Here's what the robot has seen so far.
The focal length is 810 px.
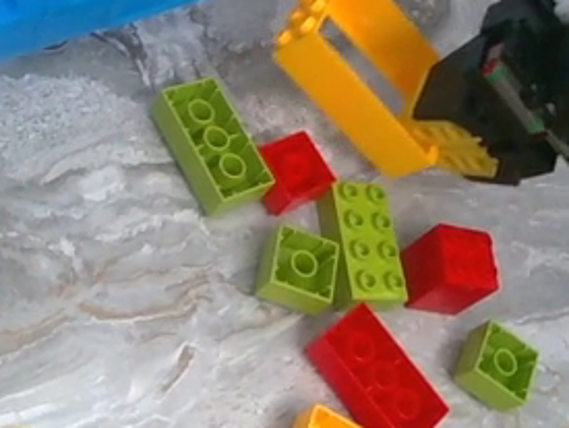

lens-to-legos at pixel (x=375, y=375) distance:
37 centimetres.
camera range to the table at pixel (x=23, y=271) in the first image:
34 centimetres.
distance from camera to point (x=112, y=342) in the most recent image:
35 centimetres.
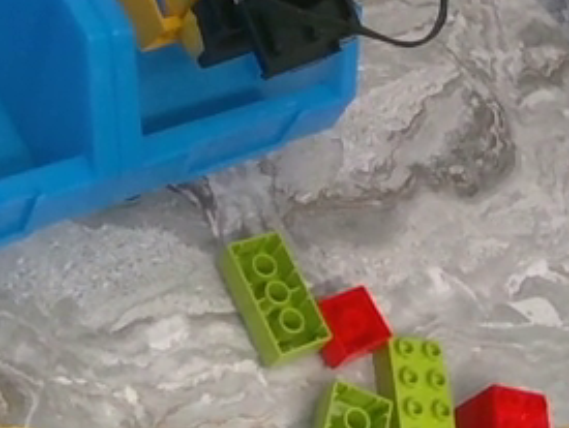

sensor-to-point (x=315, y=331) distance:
42 centimetres.
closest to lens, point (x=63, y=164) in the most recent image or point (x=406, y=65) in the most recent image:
Point (x=63, y=164) in the most recent image.
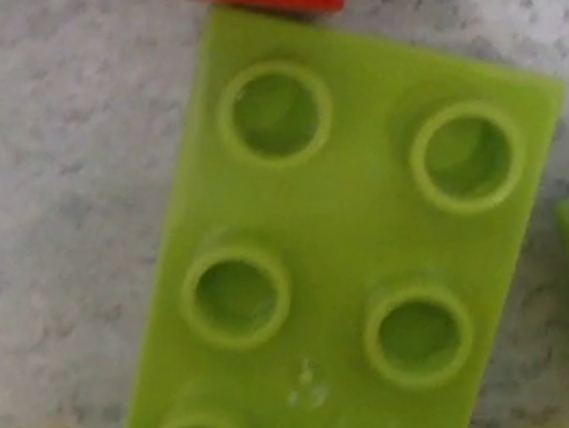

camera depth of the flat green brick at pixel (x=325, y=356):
8 centimetres.
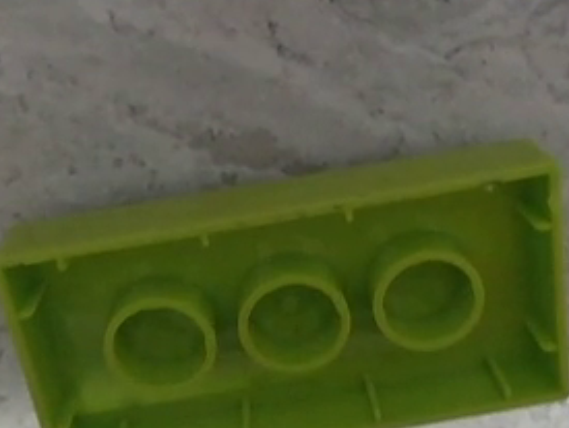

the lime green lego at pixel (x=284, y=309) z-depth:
10 centimetres.
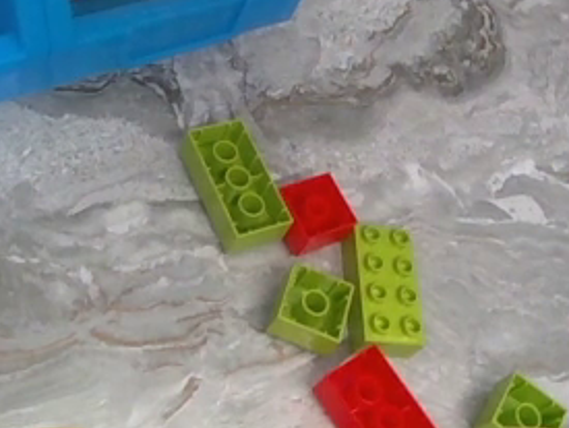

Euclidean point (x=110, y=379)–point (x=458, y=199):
23 centimetres.
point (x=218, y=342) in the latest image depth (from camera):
38 centimetres.
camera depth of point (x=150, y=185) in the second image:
41 centimetres.
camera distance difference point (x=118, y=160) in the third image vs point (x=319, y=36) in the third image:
2 centimetres.
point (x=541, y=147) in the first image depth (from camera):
37 centimetres.
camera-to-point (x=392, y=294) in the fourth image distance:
10 centimetres.
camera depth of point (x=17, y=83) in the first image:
38 centimetres.
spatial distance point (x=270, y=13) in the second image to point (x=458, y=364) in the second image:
23 centimetres.
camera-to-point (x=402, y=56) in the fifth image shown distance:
52 centimetres.
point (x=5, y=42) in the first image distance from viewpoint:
35 centimetres.
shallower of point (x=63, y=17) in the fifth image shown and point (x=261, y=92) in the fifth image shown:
Point (x=63, y=17) in the fifth image shown.
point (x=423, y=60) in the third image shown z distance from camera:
7 centimetres.
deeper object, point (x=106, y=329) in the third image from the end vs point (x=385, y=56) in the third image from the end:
Point (x=106, y=329) in the third image from the end.
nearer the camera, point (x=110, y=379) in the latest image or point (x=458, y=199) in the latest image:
Point (x=110, y=379) in the latest image.
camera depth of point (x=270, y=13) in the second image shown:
34 centimetres.
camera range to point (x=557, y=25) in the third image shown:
9 centimetres.
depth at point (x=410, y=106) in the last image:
50 centimetres.
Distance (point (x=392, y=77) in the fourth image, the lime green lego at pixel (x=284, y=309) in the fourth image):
3 centimetres.
